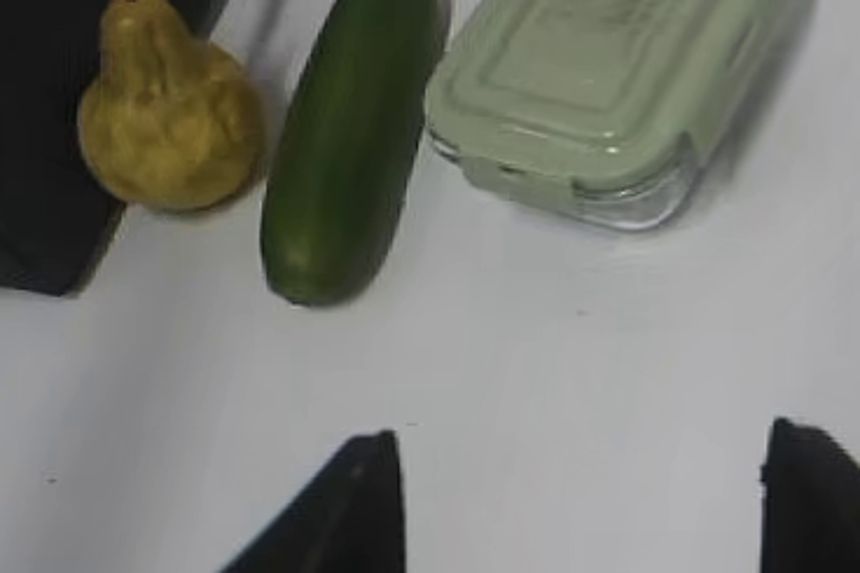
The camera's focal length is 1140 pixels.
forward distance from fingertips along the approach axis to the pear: 0.333 meters.
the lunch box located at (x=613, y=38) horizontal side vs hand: Right.
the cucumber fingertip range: 0.344 meters.
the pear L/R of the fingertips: Left.
